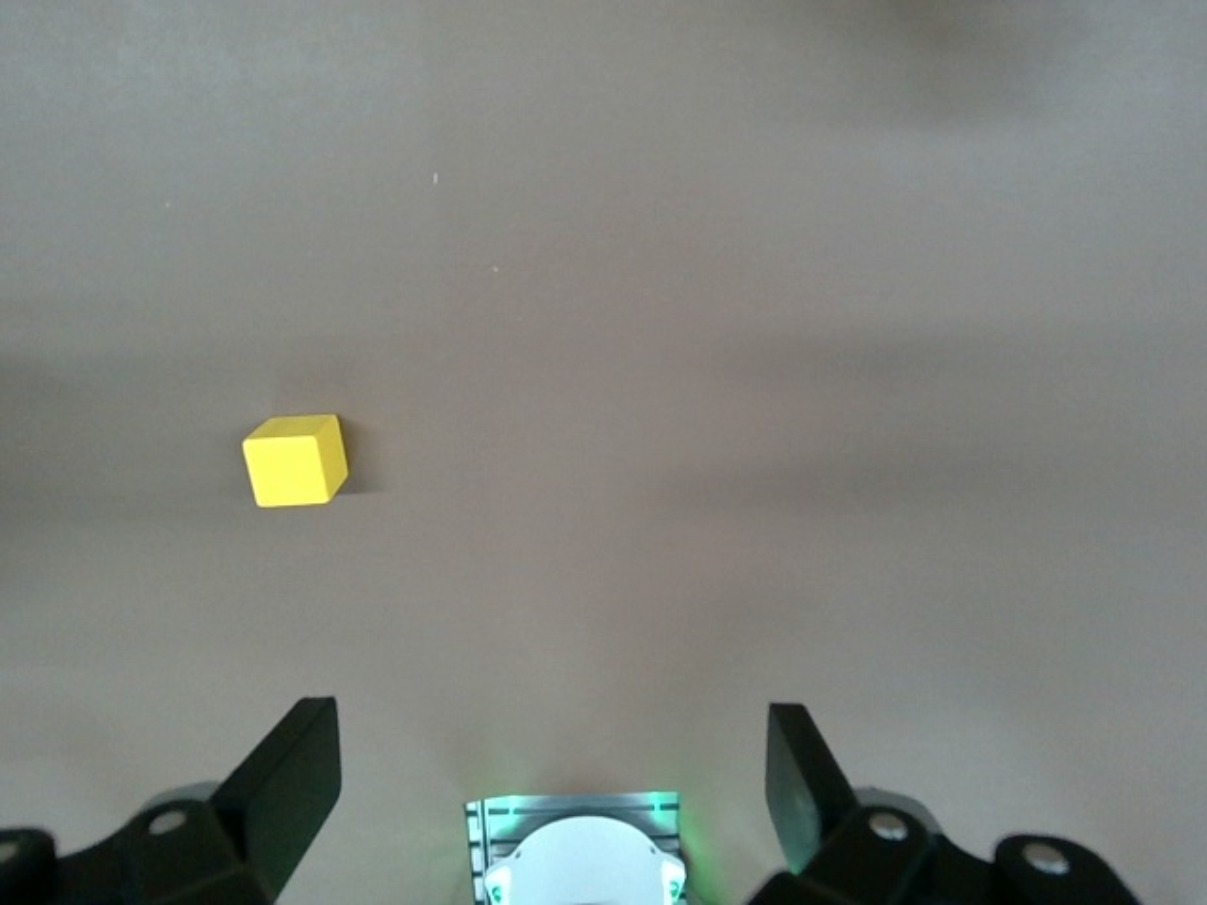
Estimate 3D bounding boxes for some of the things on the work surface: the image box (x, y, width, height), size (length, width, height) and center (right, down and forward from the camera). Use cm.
yellow cube: [243, 415, 106, 92], [5.6, 5.2, 5.5], [-20.3, 0.0, 50.1] cm

